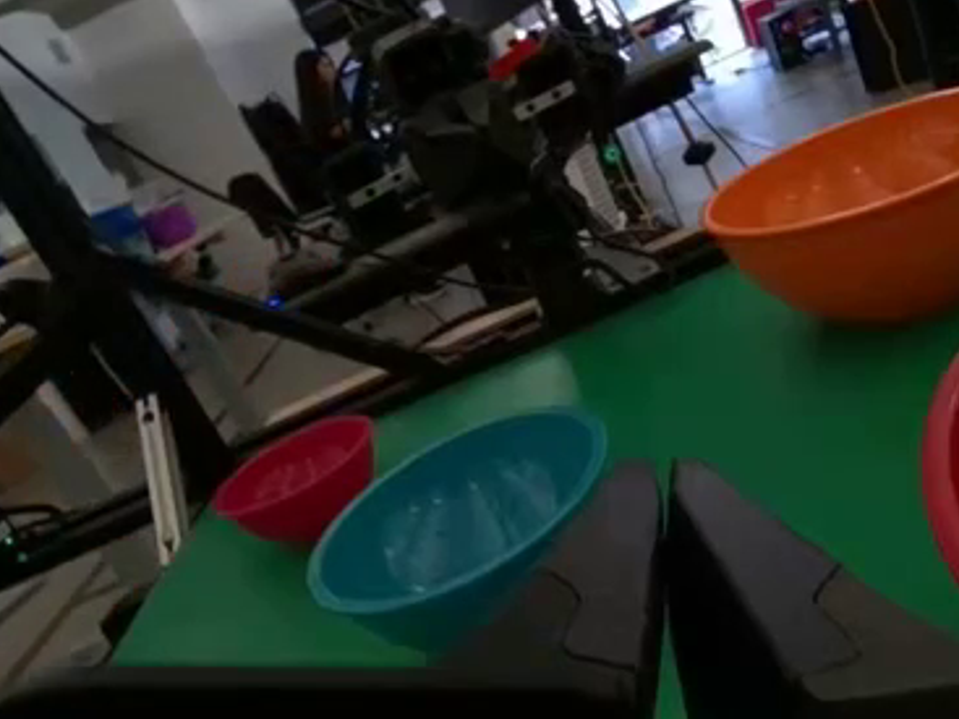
Input: Given the gripper's current pointing direction, how far ahead of the fingertips is the orange bowl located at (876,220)?
[a] 616mm
[b] 332mm
Output: b
Input: Should the TCP slide left or right to align with the orange bowl?
[a] right
[b] left
Output: a
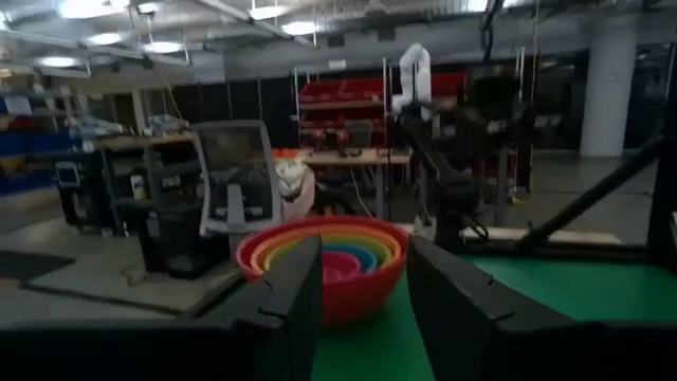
Input: Given the gripper's current pointing direction, how far ahead of the fingertips is the bowl located at (353,296)?
[a] 256mm
[b] 131mm
Output: a
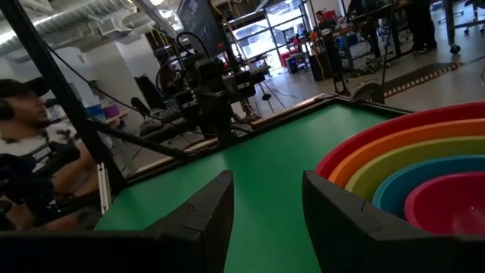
Input: Given the gripper's current pointing direction, how far ahead of the fingertips is the red bowl located at (445,202)?
[a] 95mm
[b] 194mm
[c] 23mm
[d] 47mm
Output: a
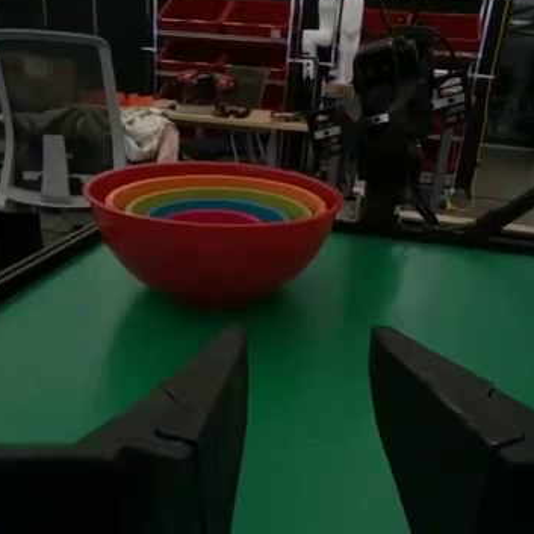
Input: Given the gripper's current pointing direction, how far ahead of the fingertips is the red bowl located at (215,263)?
[a] 107mm
[b] 179mm
[c] 496mm
[d] 298mm
Output: d
